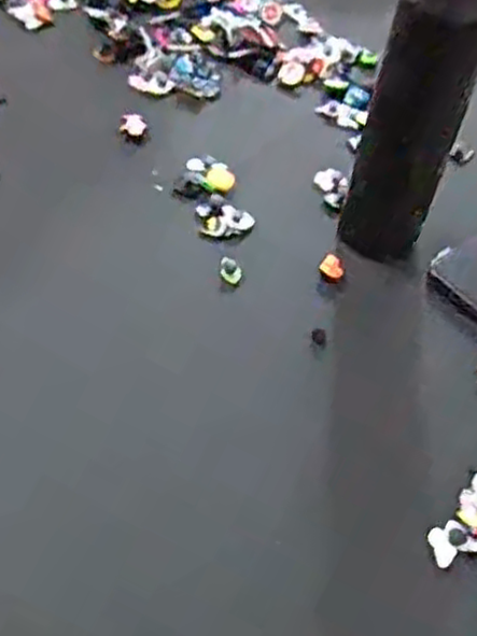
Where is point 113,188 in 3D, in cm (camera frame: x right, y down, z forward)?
(-10.2, -10.0, 62.6)

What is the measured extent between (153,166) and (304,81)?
192mm

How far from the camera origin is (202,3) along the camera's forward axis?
838 mm

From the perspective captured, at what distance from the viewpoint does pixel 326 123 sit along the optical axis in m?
0.716

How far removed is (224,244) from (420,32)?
192mm

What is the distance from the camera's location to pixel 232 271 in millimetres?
567

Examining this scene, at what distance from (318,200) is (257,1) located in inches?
12.07

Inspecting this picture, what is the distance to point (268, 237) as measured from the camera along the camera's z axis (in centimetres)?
60.1

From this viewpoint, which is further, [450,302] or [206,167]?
[206,167]

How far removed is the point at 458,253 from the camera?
0.593 meters

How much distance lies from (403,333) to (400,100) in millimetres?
151

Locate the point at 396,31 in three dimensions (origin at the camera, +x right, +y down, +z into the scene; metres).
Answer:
(0.099, -0.173, 0.511)

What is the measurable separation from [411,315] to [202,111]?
0.975ft

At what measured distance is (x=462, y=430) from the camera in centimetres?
48.3

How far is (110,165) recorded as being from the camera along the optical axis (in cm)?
64.8

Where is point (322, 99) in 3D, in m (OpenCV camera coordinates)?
(0.077, -0.195, 0.739)

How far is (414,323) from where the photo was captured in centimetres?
54.2

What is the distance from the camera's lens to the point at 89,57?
0.755m

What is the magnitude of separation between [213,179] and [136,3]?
11.21 inches
